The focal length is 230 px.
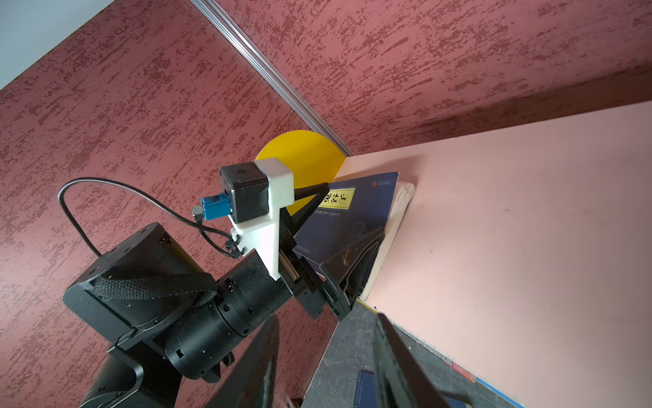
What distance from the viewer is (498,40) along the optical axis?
346 mm

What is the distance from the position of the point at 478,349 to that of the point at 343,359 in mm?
638

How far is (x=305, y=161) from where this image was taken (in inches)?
15.84

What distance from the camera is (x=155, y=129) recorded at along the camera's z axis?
55.0 cm

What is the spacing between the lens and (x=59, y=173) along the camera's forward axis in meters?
0.467

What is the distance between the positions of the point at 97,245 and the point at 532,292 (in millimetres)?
714

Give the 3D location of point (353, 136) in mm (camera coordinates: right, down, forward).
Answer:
(102, -188, 743)

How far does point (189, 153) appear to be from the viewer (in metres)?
0.587

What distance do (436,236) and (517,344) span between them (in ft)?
0.298

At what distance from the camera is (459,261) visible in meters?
0.185

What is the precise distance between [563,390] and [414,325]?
0.082 m

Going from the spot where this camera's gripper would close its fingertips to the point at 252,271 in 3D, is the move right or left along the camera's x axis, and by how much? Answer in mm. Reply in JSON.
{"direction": "left", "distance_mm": 62}

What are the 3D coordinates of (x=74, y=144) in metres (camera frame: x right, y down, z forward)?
(-0.516, -0.105, 0.479)

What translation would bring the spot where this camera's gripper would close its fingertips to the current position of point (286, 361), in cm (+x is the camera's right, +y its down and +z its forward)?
(-11.0, 43.5, 63.7)

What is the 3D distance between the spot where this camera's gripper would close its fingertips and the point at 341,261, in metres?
0.102

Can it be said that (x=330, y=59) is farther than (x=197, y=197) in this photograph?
No

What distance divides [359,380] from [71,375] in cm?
63.8

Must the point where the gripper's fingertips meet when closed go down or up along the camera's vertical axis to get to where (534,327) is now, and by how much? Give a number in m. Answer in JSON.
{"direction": "down", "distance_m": 0.020}

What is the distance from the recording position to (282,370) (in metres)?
0.725

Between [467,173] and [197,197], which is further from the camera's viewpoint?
[197,197]

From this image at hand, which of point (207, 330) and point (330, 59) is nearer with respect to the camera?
point (207, 330)

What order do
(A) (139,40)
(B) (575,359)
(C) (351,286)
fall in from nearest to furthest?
(B) (575,359)
(C) (351,286)
(A) (139,40)

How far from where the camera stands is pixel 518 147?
0.203 metres

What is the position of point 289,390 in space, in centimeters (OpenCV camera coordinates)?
(-10.2, 57.8, 73.6)

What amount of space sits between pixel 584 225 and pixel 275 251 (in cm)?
20.6

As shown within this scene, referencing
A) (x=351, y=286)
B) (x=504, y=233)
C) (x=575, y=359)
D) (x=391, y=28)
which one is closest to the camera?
(x=575, y=359)

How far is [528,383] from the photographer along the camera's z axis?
123mm
